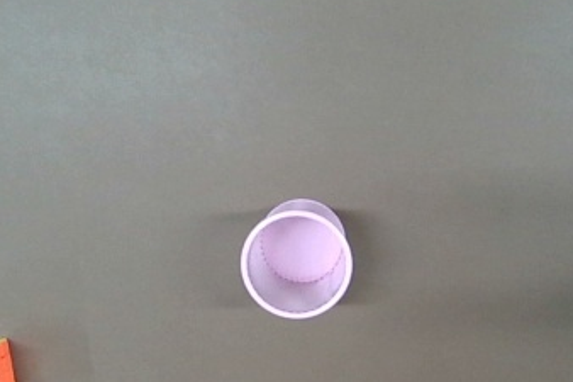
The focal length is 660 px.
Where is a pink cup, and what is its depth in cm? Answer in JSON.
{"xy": [295, 258], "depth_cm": 62.4}
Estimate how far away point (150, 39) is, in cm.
58.5
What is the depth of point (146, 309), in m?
0.648
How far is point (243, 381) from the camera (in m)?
0.664
